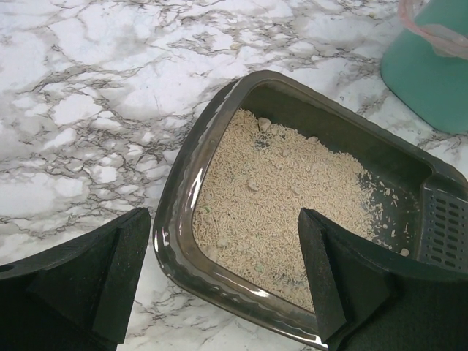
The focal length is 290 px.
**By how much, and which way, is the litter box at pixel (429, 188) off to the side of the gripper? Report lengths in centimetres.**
right by 24.2cm

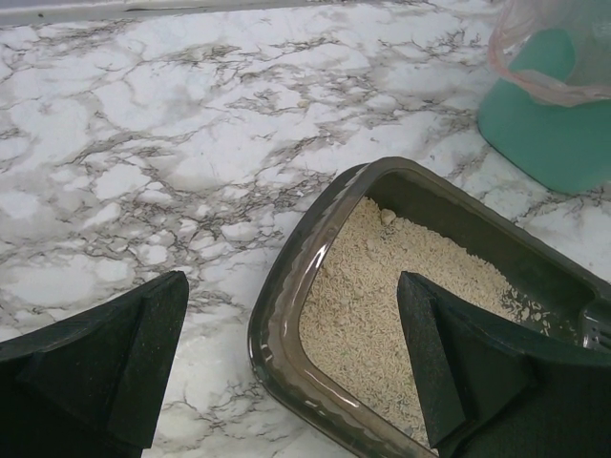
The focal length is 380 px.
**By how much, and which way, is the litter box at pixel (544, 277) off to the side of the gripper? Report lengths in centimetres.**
right by 25.2cm

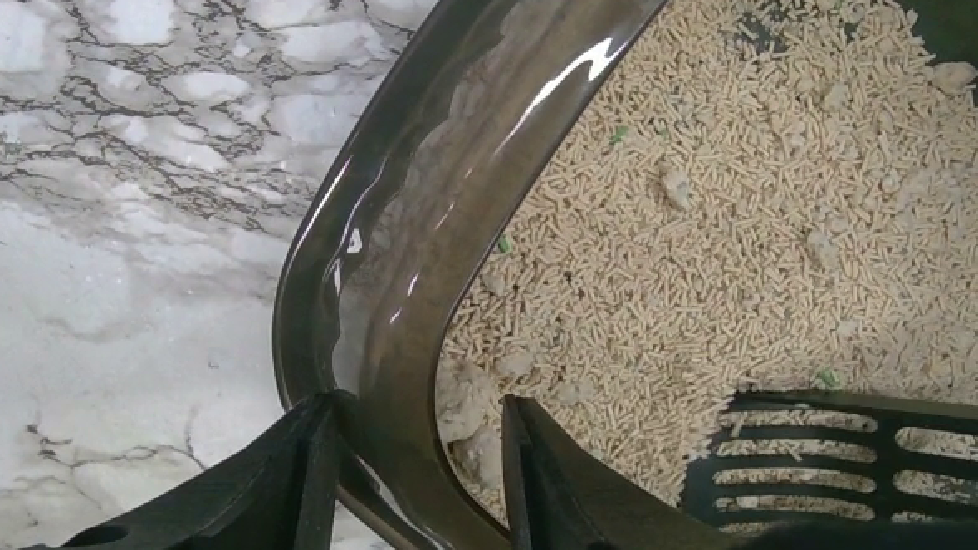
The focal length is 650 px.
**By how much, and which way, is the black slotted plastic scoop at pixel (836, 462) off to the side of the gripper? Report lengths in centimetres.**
right by 15.1cm

